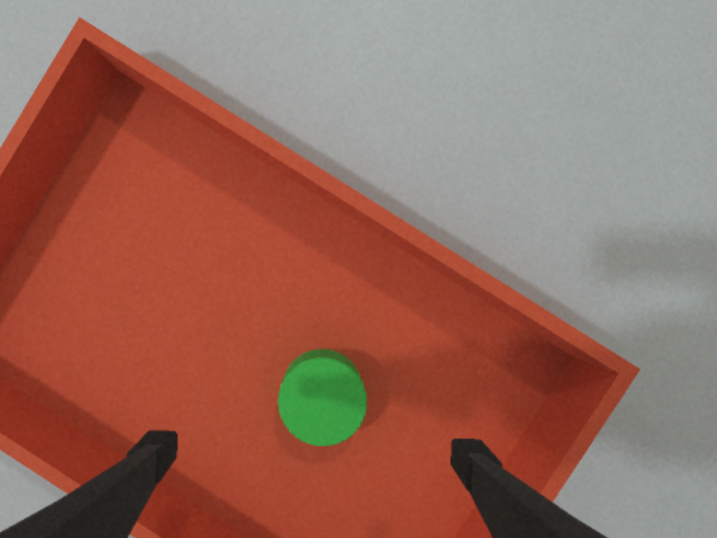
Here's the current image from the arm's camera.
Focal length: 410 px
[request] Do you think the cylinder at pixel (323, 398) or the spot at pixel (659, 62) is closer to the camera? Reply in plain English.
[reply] Between the cylinder at pixel (323, 398) and the spot at pixel (659, 62), the lens is nearest to the cylinder at pixel (323, 398).
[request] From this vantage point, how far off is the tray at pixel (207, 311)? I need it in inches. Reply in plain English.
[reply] The estimated depth of the tray at pixel (207, 311) from the camera is 8.6 in.
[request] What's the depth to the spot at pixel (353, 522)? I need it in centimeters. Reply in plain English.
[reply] The depth of the spot at pixel (353, 522) is 22.8 cm.
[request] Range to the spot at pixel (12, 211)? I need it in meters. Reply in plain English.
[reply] The camera is separated from the spot at pixel (12, 211) by 0.194 m.
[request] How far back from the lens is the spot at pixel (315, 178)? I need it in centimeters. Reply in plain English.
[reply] The camera sees the spot at pixel (315, 178) at a depth of 19.0 cm.
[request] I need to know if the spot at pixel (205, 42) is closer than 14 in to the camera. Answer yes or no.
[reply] Yes
